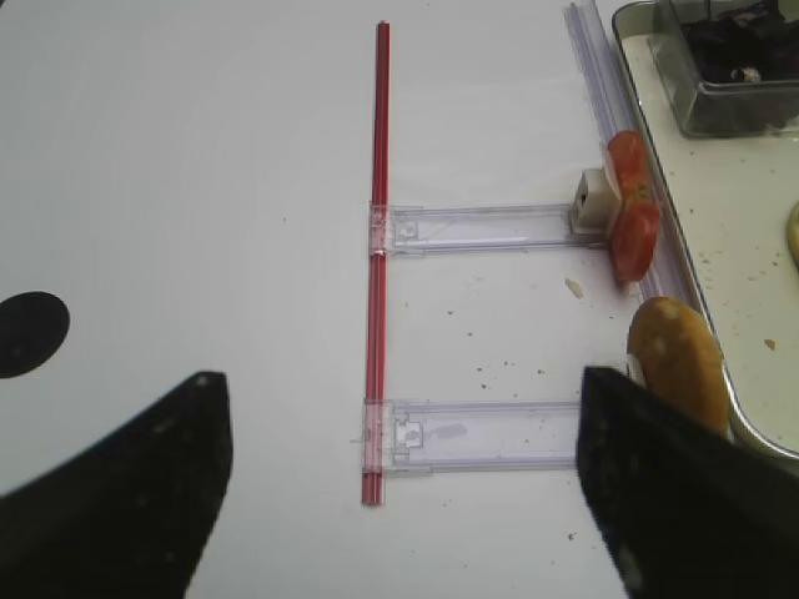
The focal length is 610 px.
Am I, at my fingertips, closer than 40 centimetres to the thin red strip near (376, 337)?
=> Yes.
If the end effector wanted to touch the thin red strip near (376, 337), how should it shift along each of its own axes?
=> 1.3 centimetres left, 10.1 centimetres down, 22.6 centimetres forward.
